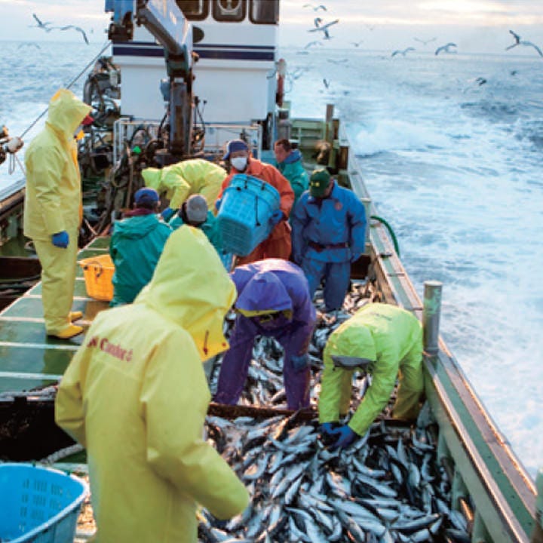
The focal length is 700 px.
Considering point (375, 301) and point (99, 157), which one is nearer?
point (375, 301)

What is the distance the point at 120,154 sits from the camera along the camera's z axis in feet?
38.5

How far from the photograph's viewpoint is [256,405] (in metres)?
5.72

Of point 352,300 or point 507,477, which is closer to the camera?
point 507,477

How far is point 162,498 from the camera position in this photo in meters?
2.55

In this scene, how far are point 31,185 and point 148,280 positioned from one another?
143cm

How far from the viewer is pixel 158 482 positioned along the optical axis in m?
2.52

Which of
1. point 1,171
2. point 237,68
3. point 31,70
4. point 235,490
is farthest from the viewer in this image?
point 31,70

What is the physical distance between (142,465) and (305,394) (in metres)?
3.16

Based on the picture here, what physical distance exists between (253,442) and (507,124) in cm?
3301

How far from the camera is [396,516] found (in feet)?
14.3

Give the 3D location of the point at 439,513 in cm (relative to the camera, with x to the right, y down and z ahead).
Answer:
(107, 154, 443)

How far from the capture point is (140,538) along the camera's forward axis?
2582mm

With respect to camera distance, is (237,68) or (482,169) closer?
(237,68)

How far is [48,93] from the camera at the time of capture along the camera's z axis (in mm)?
34375

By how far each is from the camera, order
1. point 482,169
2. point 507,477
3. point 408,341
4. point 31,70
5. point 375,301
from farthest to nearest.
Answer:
point 31,70 > point 482,169 > point 375,301 > point 408,341 > point 507,477

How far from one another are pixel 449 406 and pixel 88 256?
5.44 meters

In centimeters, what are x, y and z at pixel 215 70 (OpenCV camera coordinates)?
(-102, -365, 1264)

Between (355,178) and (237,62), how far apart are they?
323 centimetres

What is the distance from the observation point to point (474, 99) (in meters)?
42.9

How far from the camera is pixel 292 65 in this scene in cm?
6906

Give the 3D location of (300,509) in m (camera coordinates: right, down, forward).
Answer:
(0.18, 1.49, 4.36)

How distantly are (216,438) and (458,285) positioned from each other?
9329 millimetres
